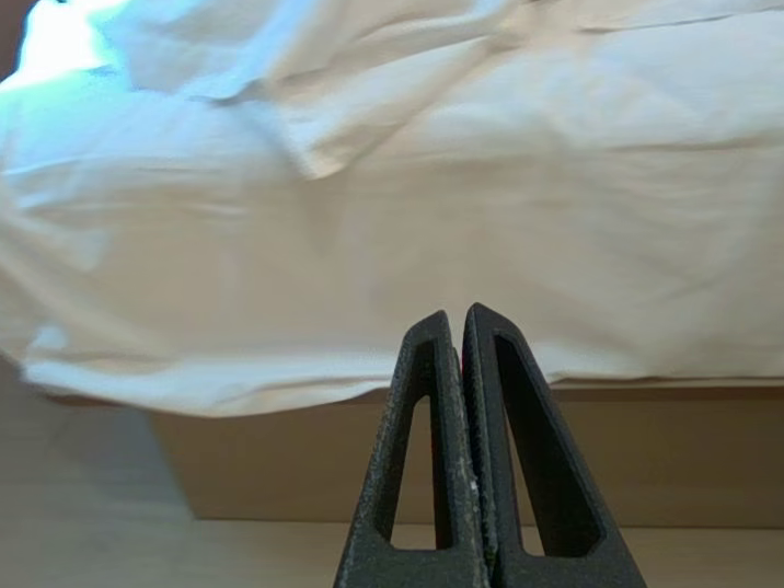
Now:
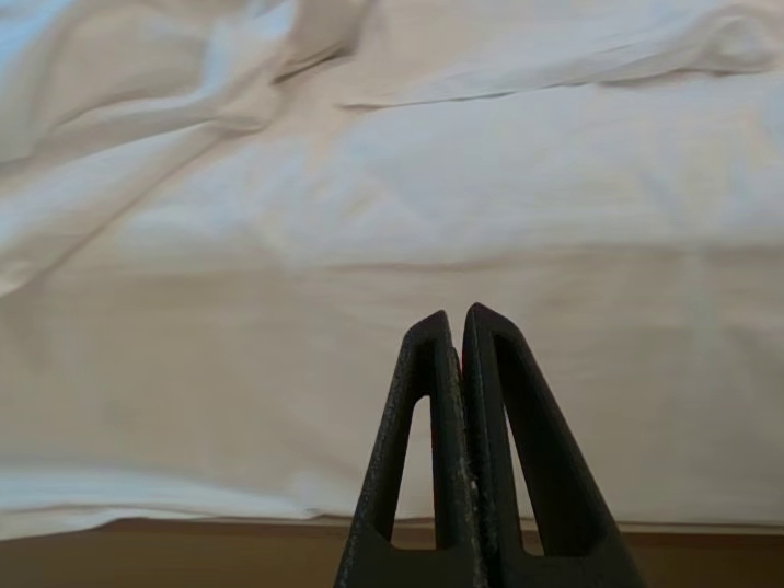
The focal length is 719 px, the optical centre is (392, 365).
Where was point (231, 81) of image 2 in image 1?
[506, 1]
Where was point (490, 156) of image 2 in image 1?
[735, 59]
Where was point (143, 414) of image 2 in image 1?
[410, 292]
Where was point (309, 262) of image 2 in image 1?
[593, 144]
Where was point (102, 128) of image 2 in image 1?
[396, 41]
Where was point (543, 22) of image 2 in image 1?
out of view
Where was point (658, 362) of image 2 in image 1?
out of view
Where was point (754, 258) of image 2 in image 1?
out of view
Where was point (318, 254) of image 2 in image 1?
[601, 137]
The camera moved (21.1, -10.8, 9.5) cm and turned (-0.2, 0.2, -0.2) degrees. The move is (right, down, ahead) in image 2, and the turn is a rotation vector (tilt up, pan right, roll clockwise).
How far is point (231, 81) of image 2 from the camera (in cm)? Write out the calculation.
In image 1: (506, 1)
Lens distortion: small
With the camera's turn undone = (506, 1) rotated by (0.2, -0.2, 0.2) degrees = (505, -2)
Disparity in x = 505 − 231 = 274 px
Pixels from centre = 505 − 392 = 113 px
Depth = (focal length × move right − pixels from centre × move ahead) ÷ disparity = (719 × 21.1 − 113 × 9.5) ÷ 274 = (15170.9 − 1073.5) ÷ 274 = 14097.4 ÷ 274 = 51.5 cm
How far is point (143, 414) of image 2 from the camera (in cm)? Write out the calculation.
In image 1: (410, 292)
Lens distortion: small
With the camera's turn undone = (410, 292) rotated by (0.2, -0.2, 0.2) degrees = (408, 290)
Disparity in x = 408 − 143 = 265 px
Pixels from centre = 408 − 392 = 16 px
Depth = (focal length × move right − pixels from centre × move ahead) ÷ disparity = (719 × 21.1 − 16 × 9.5) ÷ 265 = (15170.9 − 152) ÷ 265 = 15018.9 ÷ 265 = 56.7 cm
